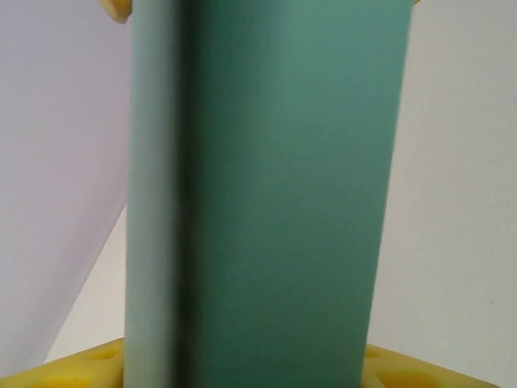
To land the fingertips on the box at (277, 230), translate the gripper 0.8 centimeters to the right, 4.6 centimeters up and 1.8 centimeters back.
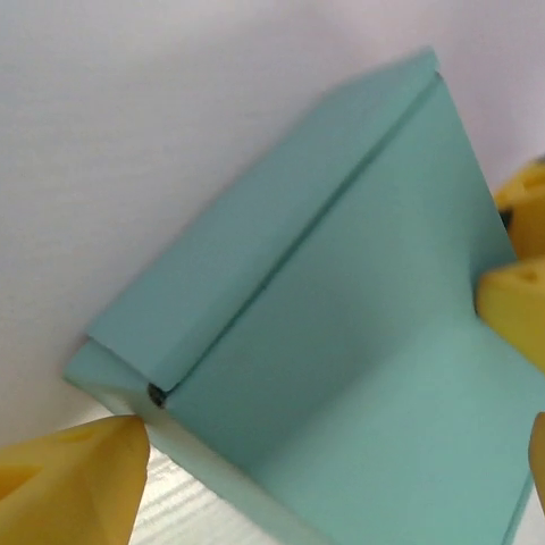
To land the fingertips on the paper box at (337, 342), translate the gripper 0.1 centimeters to the right, 1.9 centimeters up and 0.8 centimeters forward.
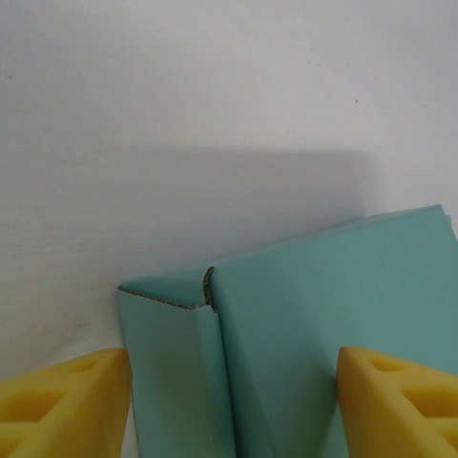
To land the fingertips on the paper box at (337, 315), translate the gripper 3.0 centimeters to the right, 0.7 centimeters up and 1.2 centimeters forward.
